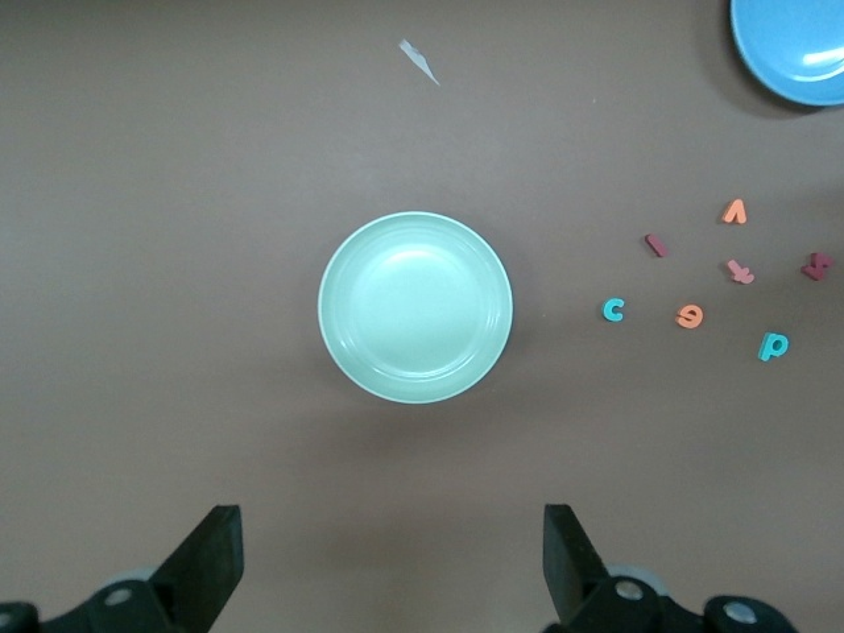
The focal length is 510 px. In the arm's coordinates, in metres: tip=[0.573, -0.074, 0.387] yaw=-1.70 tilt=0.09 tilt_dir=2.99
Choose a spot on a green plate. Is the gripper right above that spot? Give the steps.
Green plate: at (414, 290)
Spot straight below the gripper: (417, 317)
Error right in the picture ≈ -0.002 m
Error up in the picture ≈ 0.029 m
Picture right, in the arm's axes = (cos(yaw), sin(yaw)) = (cos(-1.70), sin(-1.70)) = (-0.129, -0.992)
Picture up, in the arm's axes = (-sin(yaw), cos(yaw)) = (0.992, -0.129)
Move = error right × picture right + error up × picture up = -0.002 × (-0.129, -0.992) + 0.029 × (0.992, -0.129) = (0.029, -0.002) m
New position = tip + move = (0.573, -0.074) + (0.029, -0.002) = (0.602, -0.076) m
Length of the move = √(0.029² + (-0.002)²) = 0.029 m
Lined up (within 0.02 m)? 0.029 ≥ 0.02, so no
